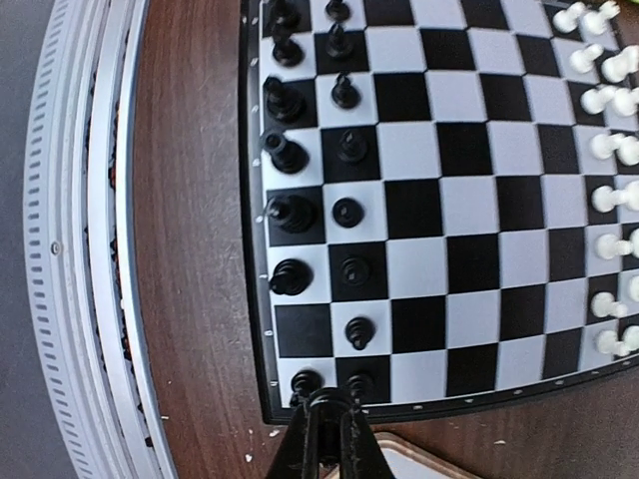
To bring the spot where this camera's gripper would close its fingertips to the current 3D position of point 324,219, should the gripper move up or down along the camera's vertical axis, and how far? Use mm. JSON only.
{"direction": "up", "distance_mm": 64}

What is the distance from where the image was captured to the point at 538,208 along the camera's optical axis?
0.550ft

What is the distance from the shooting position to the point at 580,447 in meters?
0.180

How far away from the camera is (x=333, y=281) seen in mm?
179

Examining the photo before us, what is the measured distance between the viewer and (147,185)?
20.6 cm

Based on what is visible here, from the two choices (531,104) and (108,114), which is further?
(108,114)

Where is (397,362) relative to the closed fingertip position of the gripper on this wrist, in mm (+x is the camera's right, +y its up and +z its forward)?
(39, -15, 85)

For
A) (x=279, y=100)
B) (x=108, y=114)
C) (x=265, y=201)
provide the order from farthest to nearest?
(x=108, y=114) > (x=265, y=201) > (x=279, y=100)

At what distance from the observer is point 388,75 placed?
6.85 inches

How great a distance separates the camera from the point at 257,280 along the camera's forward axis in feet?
0.601

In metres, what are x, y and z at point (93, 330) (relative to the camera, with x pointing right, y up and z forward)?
(-0.180, -0.073, 0.214)

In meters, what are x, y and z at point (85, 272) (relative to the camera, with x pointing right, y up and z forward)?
(-0.182, -0.027, 0.213)

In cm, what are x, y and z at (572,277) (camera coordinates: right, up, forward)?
(15.0, -2.5, 16.6)

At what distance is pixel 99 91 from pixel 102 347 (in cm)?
20.0

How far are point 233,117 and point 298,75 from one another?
5.0 cm

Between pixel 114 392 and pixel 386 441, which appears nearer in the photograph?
pixel 386 441

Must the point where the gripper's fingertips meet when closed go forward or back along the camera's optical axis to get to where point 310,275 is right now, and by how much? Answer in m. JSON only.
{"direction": "forward", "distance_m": 0.087}

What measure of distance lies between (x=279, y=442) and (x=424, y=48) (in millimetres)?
268

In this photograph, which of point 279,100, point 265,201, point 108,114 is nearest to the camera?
point 279,100

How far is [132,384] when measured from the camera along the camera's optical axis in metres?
0.214

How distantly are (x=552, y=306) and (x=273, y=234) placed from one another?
16.9cm

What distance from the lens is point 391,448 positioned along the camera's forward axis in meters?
0.180

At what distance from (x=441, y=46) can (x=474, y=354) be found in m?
0.181

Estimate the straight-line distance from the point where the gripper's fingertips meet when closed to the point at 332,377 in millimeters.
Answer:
92

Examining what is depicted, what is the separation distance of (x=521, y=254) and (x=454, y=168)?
62 mm

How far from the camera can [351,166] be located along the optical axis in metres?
0.177

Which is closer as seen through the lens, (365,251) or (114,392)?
(365,251)
